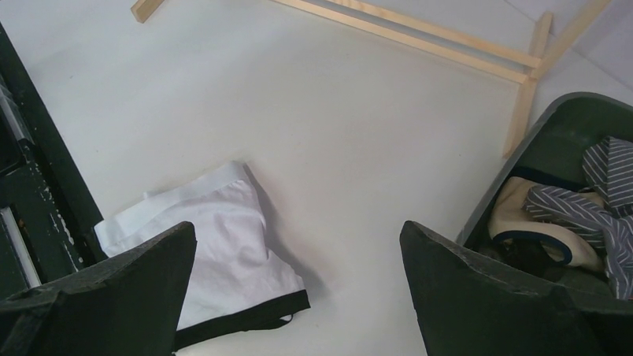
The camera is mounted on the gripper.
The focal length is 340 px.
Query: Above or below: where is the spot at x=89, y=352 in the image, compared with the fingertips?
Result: below
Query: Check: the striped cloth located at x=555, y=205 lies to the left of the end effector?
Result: no
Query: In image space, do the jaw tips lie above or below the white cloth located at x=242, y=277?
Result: above
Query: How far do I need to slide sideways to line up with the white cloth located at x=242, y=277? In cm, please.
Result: 5.7 to the left
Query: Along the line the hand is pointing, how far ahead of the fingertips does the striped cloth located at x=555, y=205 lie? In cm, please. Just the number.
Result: 12.2
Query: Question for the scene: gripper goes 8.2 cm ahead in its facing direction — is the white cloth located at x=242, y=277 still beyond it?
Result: no
